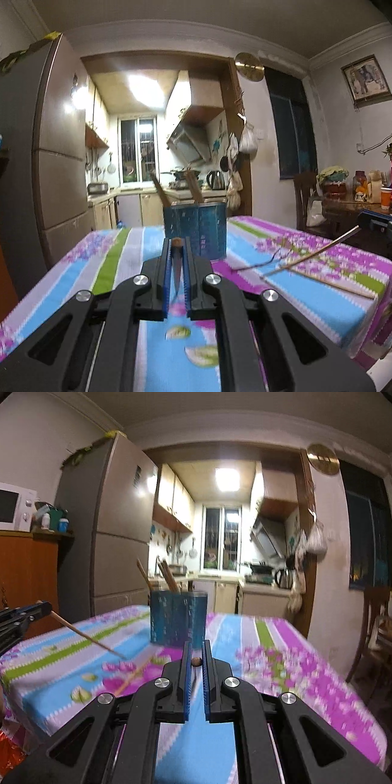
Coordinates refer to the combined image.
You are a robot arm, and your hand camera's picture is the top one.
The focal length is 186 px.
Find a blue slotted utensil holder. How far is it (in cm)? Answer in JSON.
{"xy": [196, 231], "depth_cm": 40.3}
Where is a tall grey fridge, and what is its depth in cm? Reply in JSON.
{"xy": [56, 169], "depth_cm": 75.5}
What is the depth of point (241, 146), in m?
1.421
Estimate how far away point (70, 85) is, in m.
0.799
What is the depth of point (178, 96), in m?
2.131
